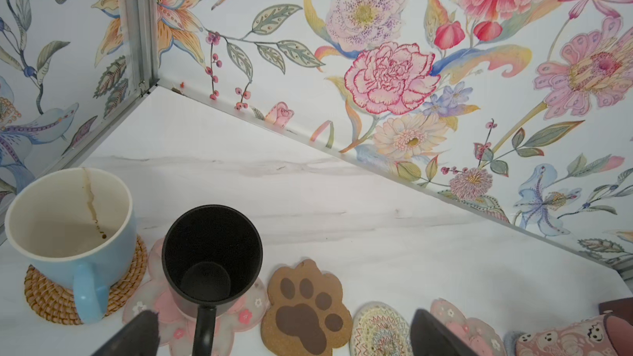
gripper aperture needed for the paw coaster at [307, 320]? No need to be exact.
Close to 11 centimeters.
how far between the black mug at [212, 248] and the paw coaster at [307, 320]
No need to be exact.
That's roughly 14 centimeters.
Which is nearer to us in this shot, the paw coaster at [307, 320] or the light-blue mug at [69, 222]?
The light-blue mug is in front.
